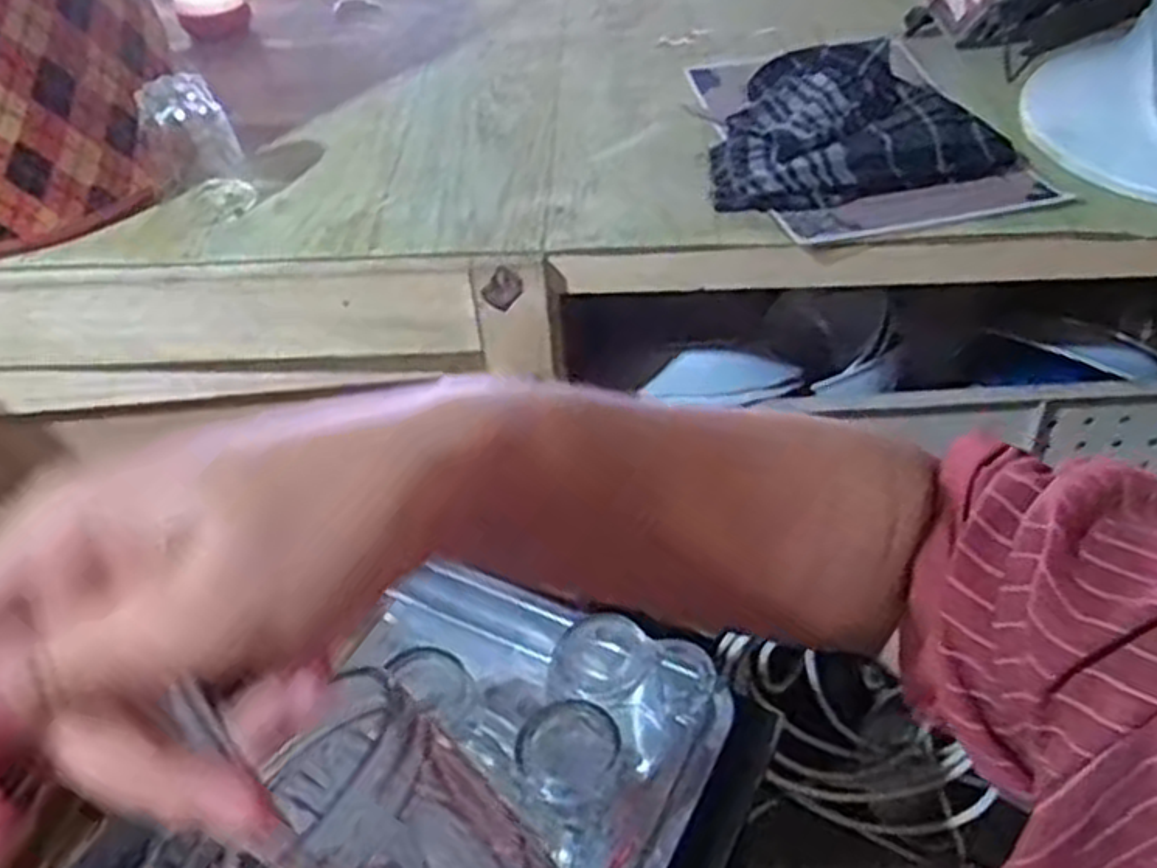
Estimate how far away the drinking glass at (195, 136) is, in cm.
78.1
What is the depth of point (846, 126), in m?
0.783
